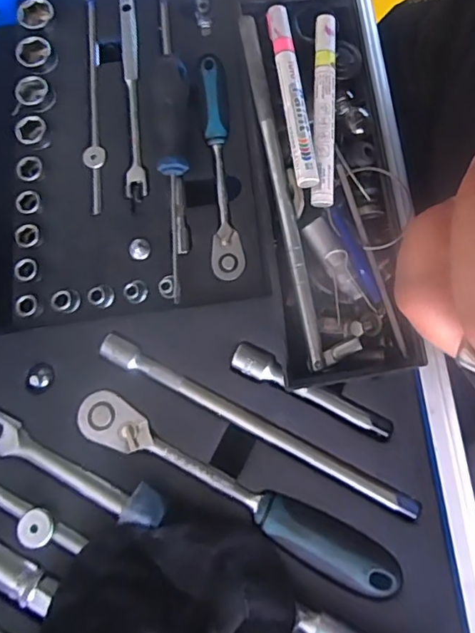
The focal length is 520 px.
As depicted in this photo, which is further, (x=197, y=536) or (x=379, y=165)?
(x=197, y=536)

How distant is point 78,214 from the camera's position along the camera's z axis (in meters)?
0.424

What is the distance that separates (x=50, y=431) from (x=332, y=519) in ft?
0.670

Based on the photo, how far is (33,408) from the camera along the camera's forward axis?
0.423 metres

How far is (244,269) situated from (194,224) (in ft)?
0.178

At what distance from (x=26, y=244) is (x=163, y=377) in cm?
14.6

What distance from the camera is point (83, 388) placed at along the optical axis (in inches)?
16.42

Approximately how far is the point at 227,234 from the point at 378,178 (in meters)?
0.126

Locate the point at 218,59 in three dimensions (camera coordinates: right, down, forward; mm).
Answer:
(-18, -218, 411)

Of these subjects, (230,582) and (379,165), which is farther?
(230,582)

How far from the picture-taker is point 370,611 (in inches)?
15.03

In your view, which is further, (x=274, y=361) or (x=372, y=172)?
(x=274, y=361)

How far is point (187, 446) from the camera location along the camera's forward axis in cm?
40.9

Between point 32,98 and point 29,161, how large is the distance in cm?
5.8

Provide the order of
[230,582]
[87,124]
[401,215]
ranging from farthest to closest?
[87,124], [230,582], [401,215]

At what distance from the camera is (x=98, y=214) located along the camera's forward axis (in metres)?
0.424

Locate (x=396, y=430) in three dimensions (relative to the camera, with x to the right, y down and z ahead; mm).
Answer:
(114, 76, 384)

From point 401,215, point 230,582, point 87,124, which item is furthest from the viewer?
point 87,124

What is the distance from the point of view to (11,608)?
1.373ft

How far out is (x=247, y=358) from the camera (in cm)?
39.9

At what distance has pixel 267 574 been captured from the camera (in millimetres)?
387

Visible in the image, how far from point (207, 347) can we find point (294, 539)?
0.454 ft

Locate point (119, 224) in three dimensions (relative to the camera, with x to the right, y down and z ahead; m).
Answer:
(-0.090, -0.076, 0.420)
